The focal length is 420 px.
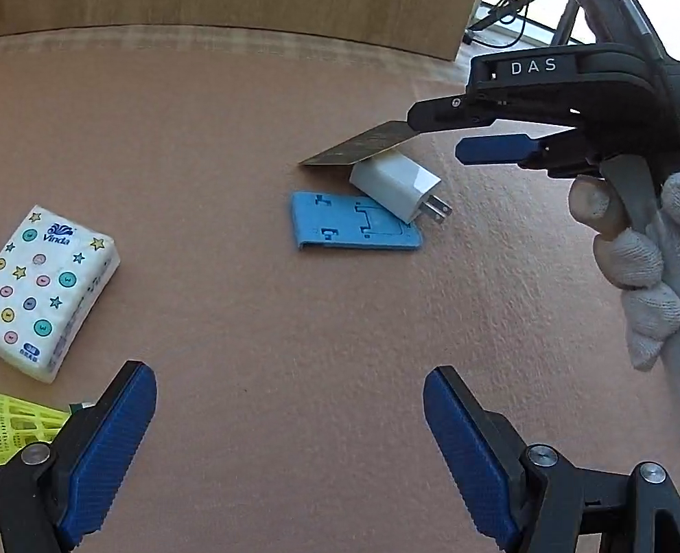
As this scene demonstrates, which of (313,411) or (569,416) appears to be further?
(569,416)

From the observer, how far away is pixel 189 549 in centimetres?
14.3

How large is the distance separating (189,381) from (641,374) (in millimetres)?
312

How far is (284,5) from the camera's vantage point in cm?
32.4

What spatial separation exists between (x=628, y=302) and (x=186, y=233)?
0.22 meters

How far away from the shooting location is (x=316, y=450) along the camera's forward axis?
0.593ft

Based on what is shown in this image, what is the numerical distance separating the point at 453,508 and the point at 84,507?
6.89 inches

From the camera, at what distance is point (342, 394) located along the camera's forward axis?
197 millimetres

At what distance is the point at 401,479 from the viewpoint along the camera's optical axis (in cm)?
18.3

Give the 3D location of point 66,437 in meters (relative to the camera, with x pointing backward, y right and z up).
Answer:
(-0.071, -0.056, -0.035)

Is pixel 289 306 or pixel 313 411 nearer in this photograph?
pixel 313 411

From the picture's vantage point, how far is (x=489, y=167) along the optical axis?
1.034 ft

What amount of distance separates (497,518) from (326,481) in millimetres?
122

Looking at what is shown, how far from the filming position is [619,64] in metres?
0.12

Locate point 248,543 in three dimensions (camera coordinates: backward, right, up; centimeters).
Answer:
(-15.2, -3.6, -11.5)

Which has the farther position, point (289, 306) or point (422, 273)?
point (422, 273)

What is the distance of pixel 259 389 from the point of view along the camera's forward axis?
0.19 m

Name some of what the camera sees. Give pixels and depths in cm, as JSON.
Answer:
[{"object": "flat light-blue plastic phone stand", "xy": [354, 231], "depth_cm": 23.8}]
